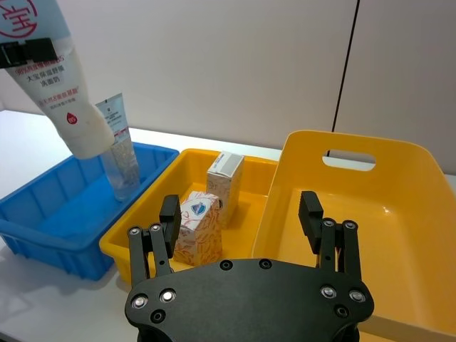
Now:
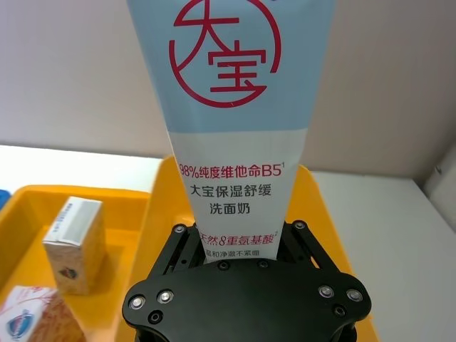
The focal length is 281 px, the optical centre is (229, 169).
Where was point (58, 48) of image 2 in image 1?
[215, 57]
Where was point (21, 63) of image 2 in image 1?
[189, 69]
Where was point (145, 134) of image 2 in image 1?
[270, 126]
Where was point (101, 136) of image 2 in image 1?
[234, 127]
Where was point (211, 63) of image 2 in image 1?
moved
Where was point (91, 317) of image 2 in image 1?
[227, 242]
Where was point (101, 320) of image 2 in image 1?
[234, 246]
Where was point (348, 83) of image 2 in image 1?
out of view
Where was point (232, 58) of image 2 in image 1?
moved
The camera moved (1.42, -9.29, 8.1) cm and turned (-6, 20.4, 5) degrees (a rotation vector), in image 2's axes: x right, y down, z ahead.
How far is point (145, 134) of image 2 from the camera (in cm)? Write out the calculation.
In image 1: (270, 126)
Lens distortion: small
Corrected for the turn = (270, 126) rotated by (6, -20.4, -5) degrees = (163, 95)
Shift in y = 95 − 134 = -39 px
Pixels from centre = 95 − 169 = -74 px
Depth = (focal length × move down − pixels from centre × move ahead) / shift = (281 × (-9.29) − (-74) × 8.1) / (-39) = (-2610.49 − (-599.4)) / (-39) = -2011.09 / (-39) = 51.6 cm
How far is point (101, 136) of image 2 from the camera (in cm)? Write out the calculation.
In image 1: (234, 127)
Lens distortion: small
Corrected for the turn = (234, 127) rotated by (6, -20.4, -5) degrees = (124, 97)
Shift in y = 97 − 136 = -39 px
Pixels from centre = 97 − 169 = -72 px
Depth = (focal length × move down − pixels from centre × move ahead) / shift = (281 × (-9.29) − (-72) × 8.1) / (-39) = (-2610.49 − (-583.2)) / (-39) = -2027.29 / (-39) = 52.0 cm
